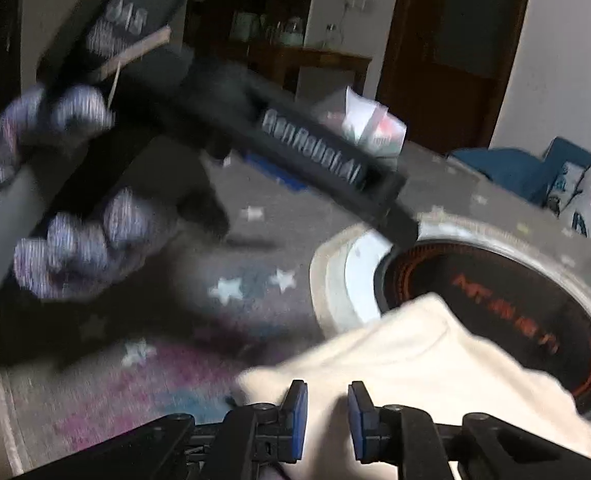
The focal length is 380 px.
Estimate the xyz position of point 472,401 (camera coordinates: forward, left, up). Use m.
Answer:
(0.175, -0.094, -0.084)

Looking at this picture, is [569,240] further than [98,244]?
Yes

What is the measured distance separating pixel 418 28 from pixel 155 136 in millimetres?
2563

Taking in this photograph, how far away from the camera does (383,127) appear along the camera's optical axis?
1.868ft

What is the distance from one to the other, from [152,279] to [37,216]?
138mm

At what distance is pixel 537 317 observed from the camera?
0.940 feet

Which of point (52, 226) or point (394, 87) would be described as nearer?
point (52, 226)

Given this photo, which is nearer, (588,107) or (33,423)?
(33,423)

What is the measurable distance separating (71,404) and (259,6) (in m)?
3.733

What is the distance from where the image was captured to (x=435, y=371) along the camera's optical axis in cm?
19.1

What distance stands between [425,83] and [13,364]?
252.8cm

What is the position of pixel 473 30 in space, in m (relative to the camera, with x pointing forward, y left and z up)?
(1.931, -1.047, 1.352)

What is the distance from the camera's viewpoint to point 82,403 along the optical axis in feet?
0.553

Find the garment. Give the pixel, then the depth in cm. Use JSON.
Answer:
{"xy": [428, 348], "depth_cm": 20.5}

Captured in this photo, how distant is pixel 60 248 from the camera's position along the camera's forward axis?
5.02 inches

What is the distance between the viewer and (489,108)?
185.8 cm

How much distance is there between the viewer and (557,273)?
0.357 metres

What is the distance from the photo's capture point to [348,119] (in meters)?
0.538
